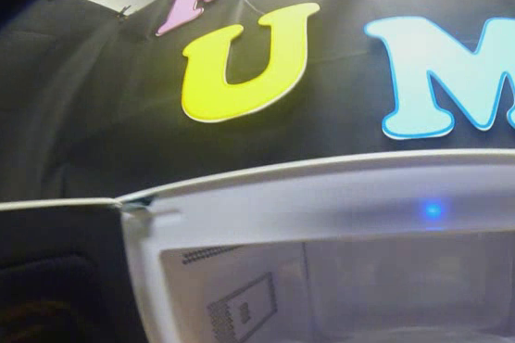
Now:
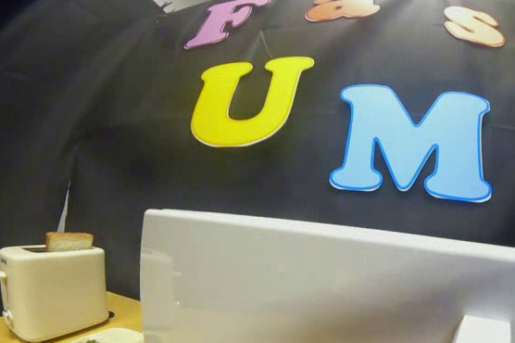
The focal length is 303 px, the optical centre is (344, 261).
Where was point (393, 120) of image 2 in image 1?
[443, 50]
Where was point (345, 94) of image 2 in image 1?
[370, 29]
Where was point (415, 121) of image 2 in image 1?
[470, 49]
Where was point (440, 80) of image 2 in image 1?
[477, 7]
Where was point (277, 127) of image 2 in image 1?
[296, 78]
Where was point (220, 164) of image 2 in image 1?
[227, 142]
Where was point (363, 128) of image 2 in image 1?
[408, 63]
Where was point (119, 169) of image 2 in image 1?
[110, 178]
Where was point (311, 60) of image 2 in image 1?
[315, 5]
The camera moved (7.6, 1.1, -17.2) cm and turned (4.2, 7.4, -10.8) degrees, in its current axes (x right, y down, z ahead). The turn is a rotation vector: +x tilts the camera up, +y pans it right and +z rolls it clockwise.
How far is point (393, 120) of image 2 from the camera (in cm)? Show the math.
In image 1: (443, 50)
Lens distortion: too large to triangulate
Estimated depth ≈ 57.7 cm
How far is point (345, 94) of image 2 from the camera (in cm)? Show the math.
In image 1: (370, 29)
Lens distortion: too large to triangulate
Estimated depth ≈ 58.7 cm
